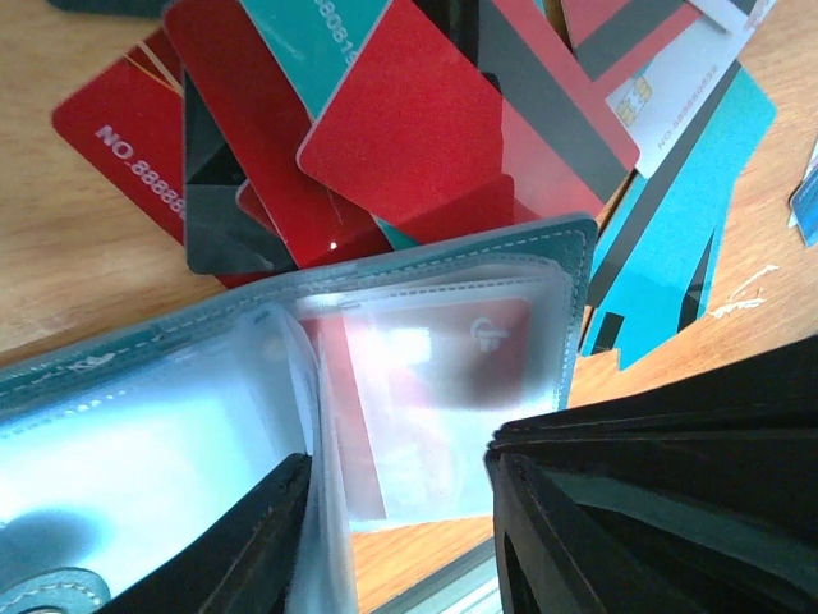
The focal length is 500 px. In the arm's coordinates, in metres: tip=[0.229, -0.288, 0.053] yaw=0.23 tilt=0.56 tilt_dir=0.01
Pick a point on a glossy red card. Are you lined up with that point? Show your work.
Glossy red card: pixel (617, 35)
Where the gripper would land: (337, 382)
Error right in the image ≈ 0.081 m
Error up in the image ≈ 0.069 m
Image right, in the arm's axes = (cos(yaw), sin(yaw)) = (cos(0.23), sin(0.23)) = (0.974, 0.228)
Image up, in the arm's axes = (-sin(yaw), cos(yaw)) = (-0.228, 0.974)
Move = error right · image right + error up · image up = 0.081 · (0.974, 0.228) + 0.069 · (-0.228, 0.974) = (0.063, 0.086) m
Goal = tip + move = (0.229, -0.288) + (0.063, 0.086) = (0.292, -0.202) m
Length of the move = √(0.063² + 0.086²) = 0.107 m
Lined up (within 0.02 m)? 0.107 ≥ 0.02, so no
